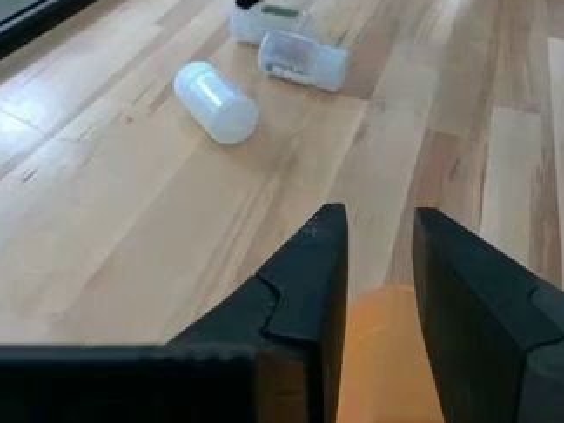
(1) side-to-side offset of the bottle near (216, 101) from fingertips
Give it in meters. Leave out the unit. Positive means right.
Solution: -0.086
(2) In the direction the gripper is pointing, how far off is the bottle near (216, 101)? Give it in meters. Leave out the unit.
Solution: 0.249
